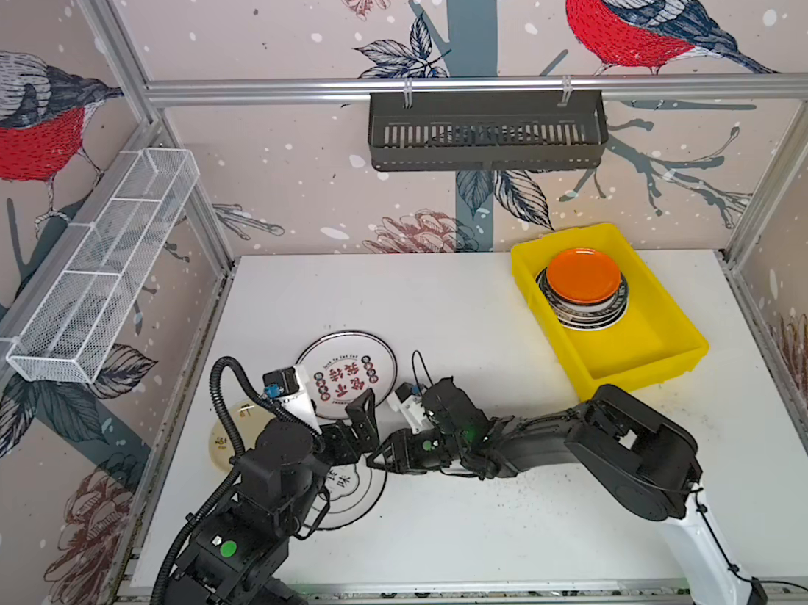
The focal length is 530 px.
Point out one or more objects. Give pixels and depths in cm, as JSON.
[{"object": "yellow plastic bin", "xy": [655, 340], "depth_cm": 110.3}, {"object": "orange plate", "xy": [578, 277], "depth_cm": 112.8}, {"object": "black round plate", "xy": [608, 311], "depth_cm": 108.5}]
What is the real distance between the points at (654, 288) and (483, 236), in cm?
40.4
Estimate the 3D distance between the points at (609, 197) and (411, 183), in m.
0.441
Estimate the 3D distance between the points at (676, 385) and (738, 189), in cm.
46.3
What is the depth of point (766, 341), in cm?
115.6
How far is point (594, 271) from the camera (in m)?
1.127
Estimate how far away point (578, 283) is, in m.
1.115
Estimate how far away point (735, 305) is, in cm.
115.7
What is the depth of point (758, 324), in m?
1.186
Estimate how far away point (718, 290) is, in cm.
123.2
